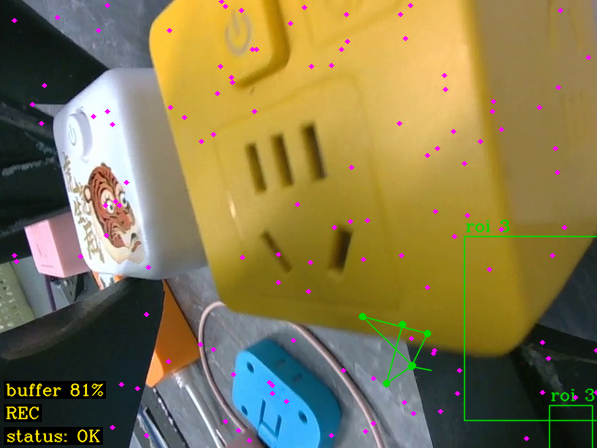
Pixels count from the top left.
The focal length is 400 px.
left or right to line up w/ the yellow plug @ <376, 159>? Right
